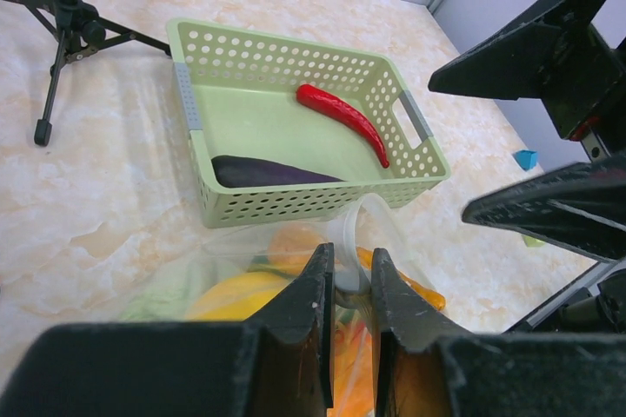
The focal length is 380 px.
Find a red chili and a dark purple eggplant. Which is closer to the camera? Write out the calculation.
Red chili: at (343, 117), depth ≈ 52.2 cm
Dark purple eggplant: at (274, 173), depth ≈ 37.7 cm
Comparison: 37.7 < 52.2
Answer: dark purple eggplant
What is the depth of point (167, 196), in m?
0.36
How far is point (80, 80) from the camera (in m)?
0.38
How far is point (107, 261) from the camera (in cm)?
30.9
